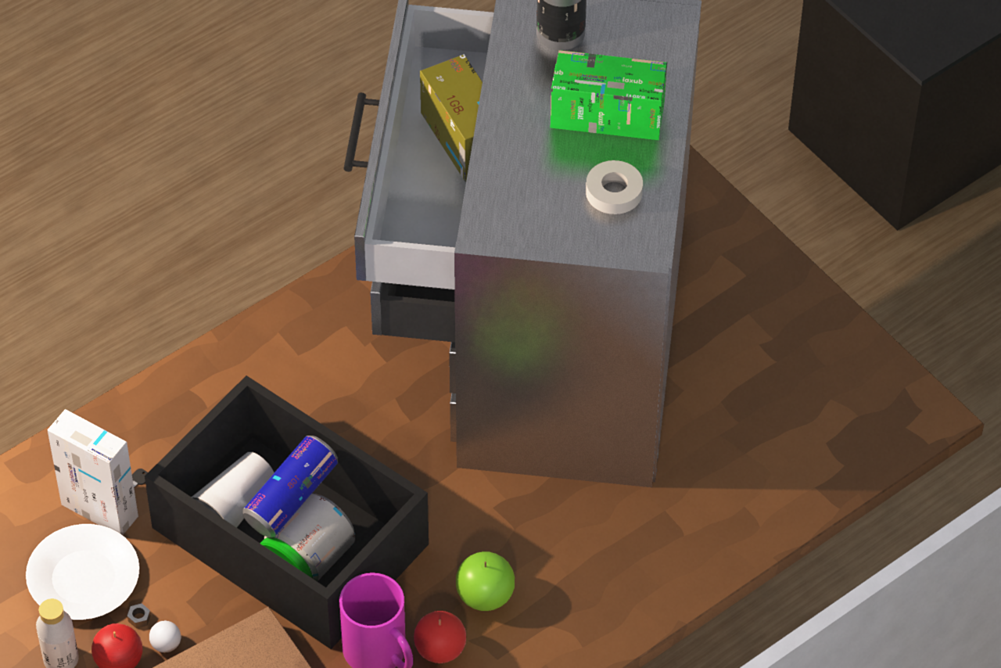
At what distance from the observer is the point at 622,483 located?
4.232 meters

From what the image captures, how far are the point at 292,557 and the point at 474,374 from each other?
32.5 centimetres

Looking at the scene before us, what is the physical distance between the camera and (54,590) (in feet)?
13.540

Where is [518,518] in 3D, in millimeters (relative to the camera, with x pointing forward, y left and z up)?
(4203, -23, -240)

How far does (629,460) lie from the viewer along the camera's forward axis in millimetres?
4188

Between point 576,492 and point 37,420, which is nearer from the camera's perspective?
point 576,492

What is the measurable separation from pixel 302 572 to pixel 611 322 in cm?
49.6

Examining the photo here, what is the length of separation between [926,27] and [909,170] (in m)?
0.246

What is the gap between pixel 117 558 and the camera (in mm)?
4152

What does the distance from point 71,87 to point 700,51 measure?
1.085m

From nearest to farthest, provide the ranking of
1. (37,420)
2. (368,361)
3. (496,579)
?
(496,579)
(368,361)
(37,420)

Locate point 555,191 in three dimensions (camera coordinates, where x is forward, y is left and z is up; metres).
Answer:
(3.941, -0.067, 0.174)

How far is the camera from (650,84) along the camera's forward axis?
155.30 inches

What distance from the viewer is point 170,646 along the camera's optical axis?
405.6 cm

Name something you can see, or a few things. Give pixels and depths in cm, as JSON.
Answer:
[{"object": "plate", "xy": [84, 570], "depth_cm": 414.7}, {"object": "ball", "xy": [165, 636], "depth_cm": 405.0}]

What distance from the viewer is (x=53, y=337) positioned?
5.215 metres

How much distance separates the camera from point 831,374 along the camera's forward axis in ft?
14.251

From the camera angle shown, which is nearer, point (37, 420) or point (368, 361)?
point (368, 361)
